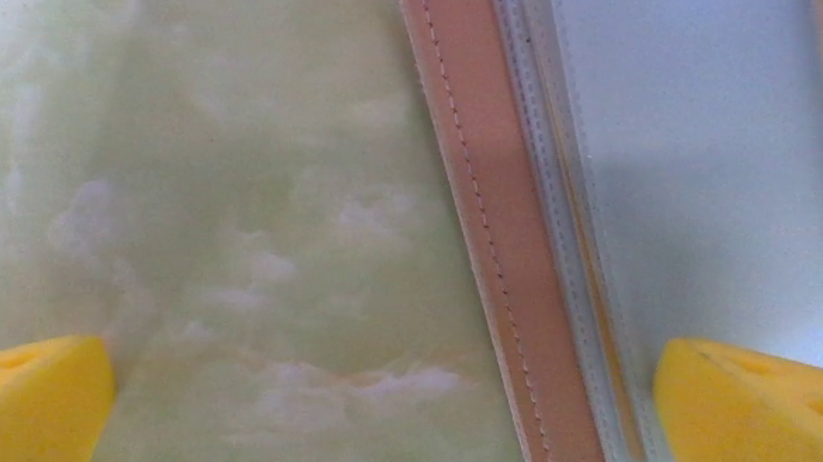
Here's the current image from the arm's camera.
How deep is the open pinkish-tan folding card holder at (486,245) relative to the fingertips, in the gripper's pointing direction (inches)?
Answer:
0.4 in
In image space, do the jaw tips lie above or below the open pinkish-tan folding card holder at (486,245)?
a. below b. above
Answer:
a
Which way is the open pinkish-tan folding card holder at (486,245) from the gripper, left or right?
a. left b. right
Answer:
b
